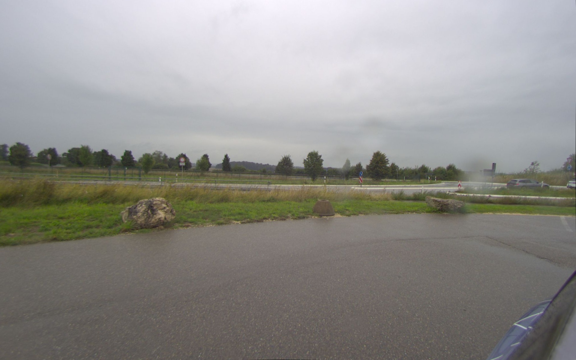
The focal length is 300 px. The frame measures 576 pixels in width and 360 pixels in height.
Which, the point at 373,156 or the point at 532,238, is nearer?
the point at 532,238

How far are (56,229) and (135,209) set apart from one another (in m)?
1.38

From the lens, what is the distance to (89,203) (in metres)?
7.87

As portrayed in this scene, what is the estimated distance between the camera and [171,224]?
6696 millimetres

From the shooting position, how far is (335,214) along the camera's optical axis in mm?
9085

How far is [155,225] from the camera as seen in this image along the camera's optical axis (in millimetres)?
6503

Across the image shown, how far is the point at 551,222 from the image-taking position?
337 inches

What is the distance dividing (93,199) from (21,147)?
90.5 metres

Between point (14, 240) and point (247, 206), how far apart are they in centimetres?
541

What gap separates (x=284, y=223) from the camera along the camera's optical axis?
7540mm

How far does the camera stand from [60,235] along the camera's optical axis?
212 inches

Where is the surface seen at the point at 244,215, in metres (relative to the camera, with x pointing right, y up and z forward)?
(-1.07, -1.01, 7.99)

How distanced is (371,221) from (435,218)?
7.66 feet

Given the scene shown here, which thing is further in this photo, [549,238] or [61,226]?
[549,238]

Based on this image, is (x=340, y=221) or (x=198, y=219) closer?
(x=198, y=219)

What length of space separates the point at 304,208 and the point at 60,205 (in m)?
6.64

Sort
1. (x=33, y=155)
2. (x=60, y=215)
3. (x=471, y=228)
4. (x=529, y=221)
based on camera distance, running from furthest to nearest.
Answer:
1. (x=33, y=155)
2. (x=529, y=221)
3. (x=471, y=228)
4. (x=60, y=215)

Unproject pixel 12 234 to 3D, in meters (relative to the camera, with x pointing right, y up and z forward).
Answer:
(-4.81, -0.98, 5.27)

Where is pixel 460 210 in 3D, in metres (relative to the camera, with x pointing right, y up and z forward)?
(6.14, -1.13, 10.34)

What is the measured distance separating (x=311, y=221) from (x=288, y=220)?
0.64 metres

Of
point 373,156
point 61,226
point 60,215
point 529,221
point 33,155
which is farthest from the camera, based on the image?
point 33,155

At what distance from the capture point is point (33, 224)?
5907mm

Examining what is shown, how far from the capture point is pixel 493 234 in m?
6.94
